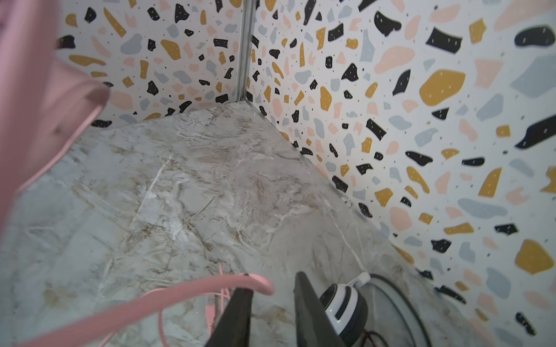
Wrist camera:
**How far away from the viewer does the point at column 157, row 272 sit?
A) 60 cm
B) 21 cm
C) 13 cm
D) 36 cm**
D

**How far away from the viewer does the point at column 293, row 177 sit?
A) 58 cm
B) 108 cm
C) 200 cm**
A

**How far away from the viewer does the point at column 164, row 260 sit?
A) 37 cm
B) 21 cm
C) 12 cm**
A

